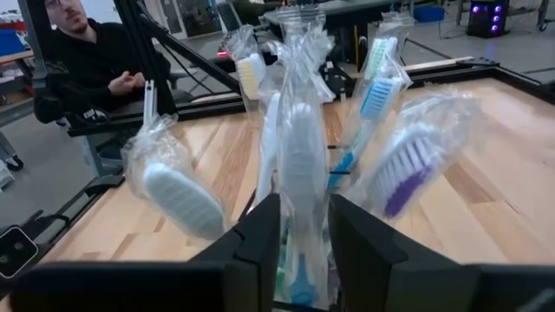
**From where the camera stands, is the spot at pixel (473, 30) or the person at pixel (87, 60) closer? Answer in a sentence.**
Of the spot at pixel (473, 30) and the person at pixel (87, 60), nearest the camera position is the person at pixel (87, 60).

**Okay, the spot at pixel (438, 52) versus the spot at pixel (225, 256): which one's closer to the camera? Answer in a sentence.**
In the comparison between the spot at pixel (438, 52) and the spot at pixel (225, 256), the closer to the camera is the spot at pixel (225, 256).

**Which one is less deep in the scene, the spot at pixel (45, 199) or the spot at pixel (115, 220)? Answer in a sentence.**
Between the spot at pixel (45, 199) and the spot at pixel (115, 220), the one that comes first in depth is the spot at pixel (115, 220).

